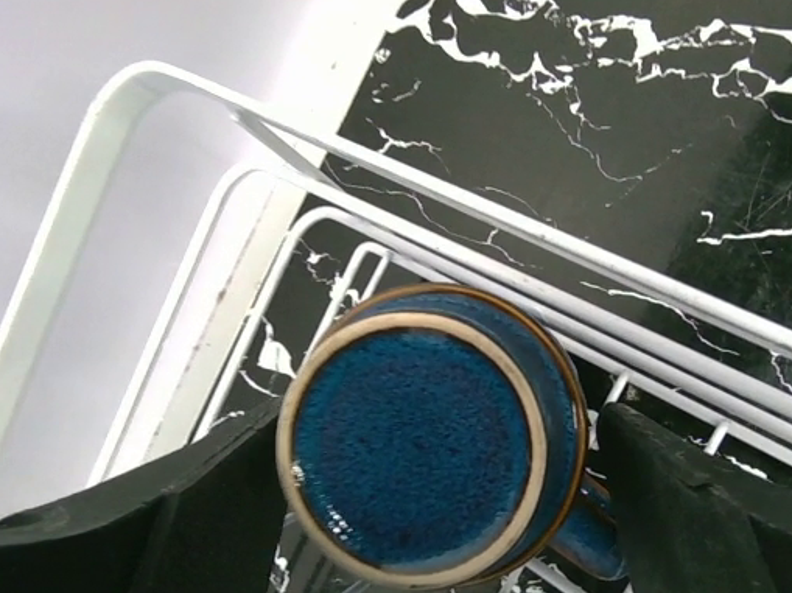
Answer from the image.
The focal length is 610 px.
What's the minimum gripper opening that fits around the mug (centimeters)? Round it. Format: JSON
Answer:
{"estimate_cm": 6}
